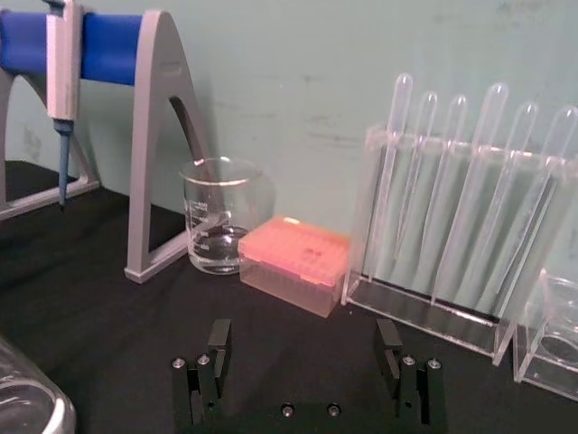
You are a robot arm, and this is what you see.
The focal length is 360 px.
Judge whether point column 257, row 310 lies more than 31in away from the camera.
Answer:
no
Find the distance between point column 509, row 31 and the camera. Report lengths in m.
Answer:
0.278m
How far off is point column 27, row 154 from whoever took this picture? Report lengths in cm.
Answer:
72.1cm
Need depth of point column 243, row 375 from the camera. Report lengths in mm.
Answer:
292mm
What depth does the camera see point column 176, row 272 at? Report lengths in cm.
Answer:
41.5cm
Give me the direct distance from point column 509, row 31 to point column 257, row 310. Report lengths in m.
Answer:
0.329m
